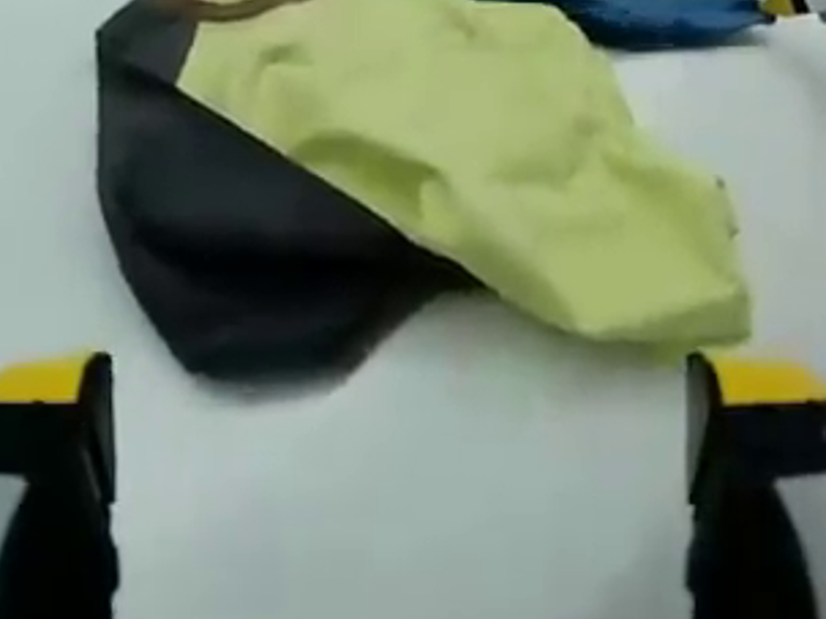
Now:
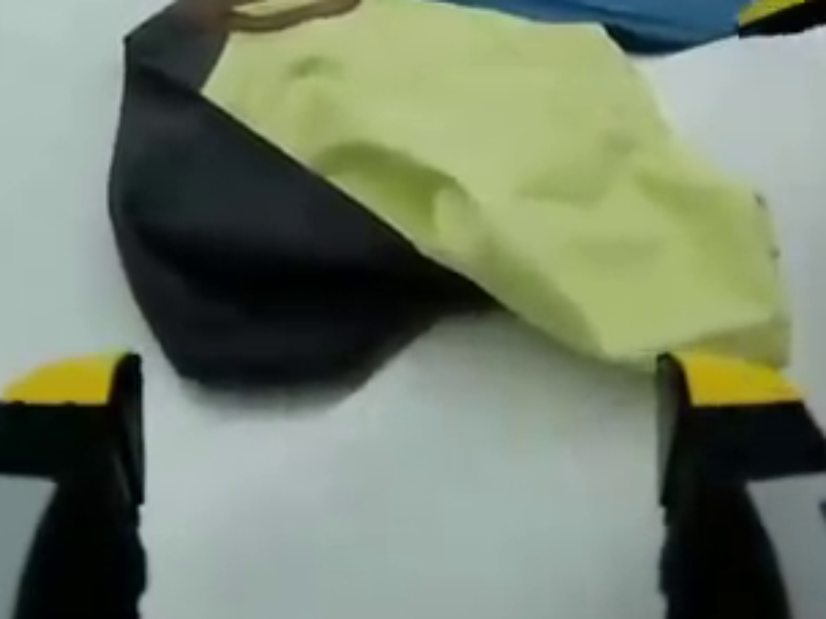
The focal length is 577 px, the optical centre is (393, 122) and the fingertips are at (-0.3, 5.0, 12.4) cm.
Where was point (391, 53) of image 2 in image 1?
[356, 38]
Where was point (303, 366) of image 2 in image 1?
[294, 355]
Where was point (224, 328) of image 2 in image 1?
[215, 319]
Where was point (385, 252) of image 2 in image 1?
[373, 241]
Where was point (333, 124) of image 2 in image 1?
[309, 113]
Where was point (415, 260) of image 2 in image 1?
[403, 247]
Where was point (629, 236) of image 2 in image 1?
[598, 217]
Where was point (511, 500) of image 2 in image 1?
[498, 479]
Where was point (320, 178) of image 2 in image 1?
[302, 169]
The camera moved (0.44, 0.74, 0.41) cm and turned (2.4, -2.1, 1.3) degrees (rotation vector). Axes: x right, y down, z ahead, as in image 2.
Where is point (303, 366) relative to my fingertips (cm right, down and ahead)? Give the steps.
In image 1: (294, 355)
Lens distortion: significant, but it mostly cancels in the depth
Corrected for the turn = (294, 355) rotated by (-2.4, 2.1, -1.3) degrees = (320, 384)
Parallax in y = 384 - 366 = 18 px
Pixels from centre = 384 - 122 = 262 px
Depth = (focal length × move down - pixels from centre × move ahead) / parallax = (577 × 0.74 - 262 × 0.41) / 18 = (426.98 - 107.42) / 18 = 319.56 / 18 = 17.8 cm
Right of the camera ≈ -3.0 cm
Down from the camera ≈ 8.1 cm
Offset = (right, down, depth) - fingertips = (-3.0, 8.1, 17.8) - (-0.3, 5.0, 12.4) = (-2.7, 3.1, 5.4) cm
Would the fingertips close on that exact spot? no
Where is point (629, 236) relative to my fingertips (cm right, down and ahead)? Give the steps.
In image 1: (598, 217)
Lens distortion: too large to triangulate
Estimated depth ≈ 22.6 cm
Right of the camera ≈ 10.0 cm
Down from the camera ≈ 4.8 cm
Offset = (right, down, depth) - fingertips = (10.0, 4.8, 22.6) - (-0.3, 5.0, 12.4) = (10.3, -0.2, 10.2) cm
Would the fingertips close on that exact spot? no
